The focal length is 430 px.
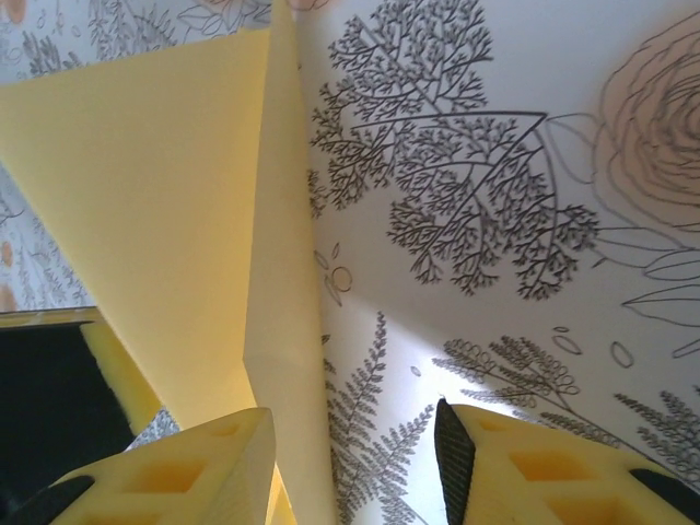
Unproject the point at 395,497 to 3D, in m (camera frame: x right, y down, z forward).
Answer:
(0.013, 0.070, 0.126)

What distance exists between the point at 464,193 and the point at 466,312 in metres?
0.029

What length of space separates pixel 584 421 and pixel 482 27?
0.090m

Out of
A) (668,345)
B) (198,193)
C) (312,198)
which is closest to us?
(668,345)

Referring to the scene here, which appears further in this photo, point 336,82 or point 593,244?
point 336,82

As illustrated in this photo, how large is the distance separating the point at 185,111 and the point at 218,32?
5.9 cm

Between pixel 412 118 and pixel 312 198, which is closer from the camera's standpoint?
pixel 412 118

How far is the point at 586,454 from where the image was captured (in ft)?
0.221

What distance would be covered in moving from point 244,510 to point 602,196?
8.8cm

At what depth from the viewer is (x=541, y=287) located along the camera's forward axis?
3.72 inches

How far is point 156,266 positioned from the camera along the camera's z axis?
0.106 meters

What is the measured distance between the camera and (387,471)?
12.7 cm

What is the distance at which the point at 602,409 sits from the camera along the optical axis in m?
0.091

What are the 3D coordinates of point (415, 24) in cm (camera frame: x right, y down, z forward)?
(1.5, -5.8, 10.3)

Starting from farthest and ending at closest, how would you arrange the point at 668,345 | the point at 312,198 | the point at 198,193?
the point at 312,198 > the point at 198,193 > the point at 668,345

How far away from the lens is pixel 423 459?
0.119 metres

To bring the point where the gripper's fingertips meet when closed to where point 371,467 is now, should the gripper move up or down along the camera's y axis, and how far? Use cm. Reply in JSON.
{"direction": "down", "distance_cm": 2.7}

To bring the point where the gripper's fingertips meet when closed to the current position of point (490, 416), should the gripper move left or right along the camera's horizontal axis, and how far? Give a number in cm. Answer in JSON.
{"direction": "right", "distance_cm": 2.5}

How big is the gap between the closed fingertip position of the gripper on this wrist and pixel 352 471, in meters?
0.052

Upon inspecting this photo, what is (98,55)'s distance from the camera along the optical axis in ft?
0.621

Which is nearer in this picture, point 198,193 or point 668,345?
point 668,345

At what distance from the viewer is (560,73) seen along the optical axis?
8.7cm

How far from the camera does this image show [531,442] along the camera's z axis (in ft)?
0.235

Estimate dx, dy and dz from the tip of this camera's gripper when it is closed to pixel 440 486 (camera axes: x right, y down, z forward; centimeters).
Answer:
(2.3, 2.6, 2.4)

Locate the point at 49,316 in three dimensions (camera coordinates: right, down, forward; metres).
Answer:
(-0.094, 0.017, 0.131)

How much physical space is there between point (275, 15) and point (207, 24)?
0.124ft

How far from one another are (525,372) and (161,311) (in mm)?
90
